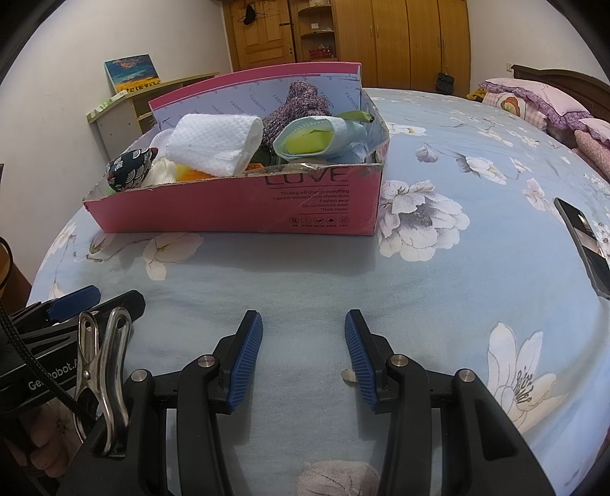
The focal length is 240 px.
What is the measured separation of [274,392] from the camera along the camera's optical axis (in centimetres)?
9.2

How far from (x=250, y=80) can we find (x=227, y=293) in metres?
0.230

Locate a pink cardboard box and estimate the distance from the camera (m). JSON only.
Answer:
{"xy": [236, 210], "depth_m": 0.142}

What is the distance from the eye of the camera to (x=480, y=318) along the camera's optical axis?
0.098 metres

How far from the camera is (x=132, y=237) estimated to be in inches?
6.84

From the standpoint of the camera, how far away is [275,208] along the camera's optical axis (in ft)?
0.454

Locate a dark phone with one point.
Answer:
[585,240]

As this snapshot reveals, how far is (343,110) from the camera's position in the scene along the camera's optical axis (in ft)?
0.732

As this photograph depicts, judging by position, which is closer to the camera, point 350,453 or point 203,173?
point 350,453

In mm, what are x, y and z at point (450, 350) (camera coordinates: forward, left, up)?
(92, -71, -46)

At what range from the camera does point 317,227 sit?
0.485 feet

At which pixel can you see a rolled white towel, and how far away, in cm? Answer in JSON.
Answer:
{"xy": [214, 147], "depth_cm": 14.4}

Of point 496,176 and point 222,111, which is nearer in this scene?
point 496,176

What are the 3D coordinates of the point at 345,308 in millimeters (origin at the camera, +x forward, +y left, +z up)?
(117, -21, -27)

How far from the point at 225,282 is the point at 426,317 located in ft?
0.377

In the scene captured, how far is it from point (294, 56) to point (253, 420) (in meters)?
3.449

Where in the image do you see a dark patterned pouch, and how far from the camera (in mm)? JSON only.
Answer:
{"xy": [129, 174], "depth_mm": 133}

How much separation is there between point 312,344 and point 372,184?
0.088 meters

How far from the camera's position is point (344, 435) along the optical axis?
0.077 metres

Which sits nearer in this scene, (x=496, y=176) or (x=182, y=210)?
(x=182, y=210)

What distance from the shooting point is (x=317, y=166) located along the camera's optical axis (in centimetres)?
11.4
